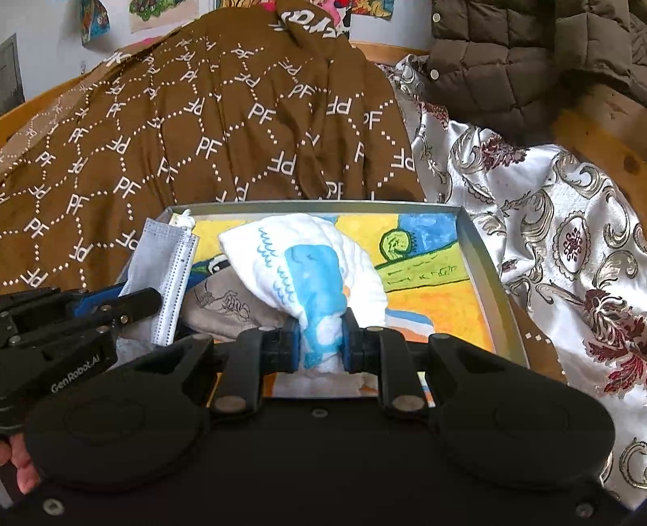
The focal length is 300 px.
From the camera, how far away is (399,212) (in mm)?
301

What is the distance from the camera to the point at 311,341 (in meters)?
0.121

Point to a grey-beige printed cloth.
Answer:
[227,304]

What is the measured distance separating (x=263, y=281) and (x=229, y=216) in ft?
0.605

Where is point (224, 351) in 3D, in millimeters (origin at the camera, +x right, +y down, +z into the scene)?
(-34, 27, 92)

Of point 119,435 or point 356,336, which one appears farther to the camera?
point 356,336

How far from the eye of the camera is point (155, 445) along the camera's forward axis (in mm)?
42

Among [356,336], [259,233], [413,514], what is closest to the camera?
[413,514]

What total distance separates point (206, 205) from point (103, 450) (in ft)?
0.946

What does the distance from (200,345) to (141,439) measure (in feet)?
0.139

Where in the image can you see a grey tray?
[481,263]

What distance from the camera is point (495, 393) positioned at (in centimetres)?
5.5

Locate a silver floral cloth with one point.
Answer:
(566, 227)

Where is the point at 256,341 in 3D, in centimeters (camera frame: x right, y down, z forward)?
(-2.3, 2.3, 9.2)

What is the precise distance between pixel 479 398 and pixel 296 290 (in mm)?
91

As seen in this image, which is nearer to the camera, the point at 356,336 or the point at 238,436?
the point at 238,436

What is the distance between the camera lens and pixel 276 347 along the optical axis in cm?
10.1

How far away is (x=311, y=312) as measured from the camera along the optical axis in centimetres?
12.6

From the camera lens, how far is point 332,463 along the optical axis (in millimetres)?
44

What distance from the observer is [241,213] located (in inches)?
11.65
